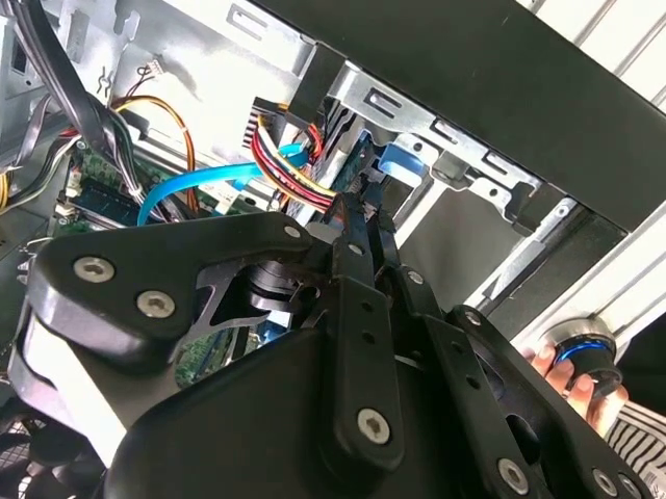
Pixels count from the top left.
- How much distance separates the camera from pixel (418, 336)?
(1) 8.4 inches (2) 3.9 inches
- 2
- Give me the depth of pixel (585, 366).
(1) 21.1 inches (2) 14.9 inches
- 2
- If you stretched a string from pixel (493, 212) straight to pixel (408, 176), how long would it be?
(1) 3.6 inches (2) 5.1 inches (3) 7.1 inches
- 1
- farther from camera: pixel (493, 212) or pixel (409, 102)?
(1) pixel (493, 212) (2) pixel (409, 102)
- 1
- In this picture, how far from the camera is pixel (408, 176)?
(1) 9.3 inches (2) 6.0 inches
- 2
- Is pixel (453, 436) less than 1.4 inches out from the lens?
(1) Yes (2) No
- 2
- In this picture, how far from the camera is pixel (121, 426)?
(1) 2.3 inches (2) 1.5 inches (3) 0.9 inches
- 1
